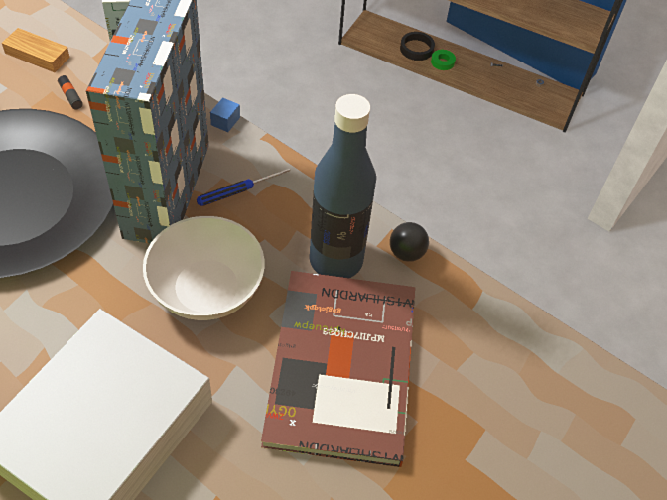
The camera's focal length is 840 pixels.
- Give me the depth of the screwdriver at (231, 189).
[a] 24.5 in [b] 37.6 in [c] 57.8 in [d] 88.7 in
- [b]
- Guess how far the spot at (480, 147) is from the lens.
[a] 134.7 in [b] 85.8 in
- [b]
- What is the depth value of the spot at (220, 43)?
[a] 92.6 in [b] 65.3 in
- [a]
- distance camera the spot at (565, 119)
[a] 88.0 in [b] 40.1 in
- [a]
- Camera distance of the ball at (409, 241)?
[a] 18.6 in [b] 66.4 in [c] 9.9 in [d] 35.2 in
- [d]
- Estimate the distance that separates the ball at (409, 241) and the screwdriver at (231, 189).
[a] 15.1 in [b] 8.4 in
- [b]
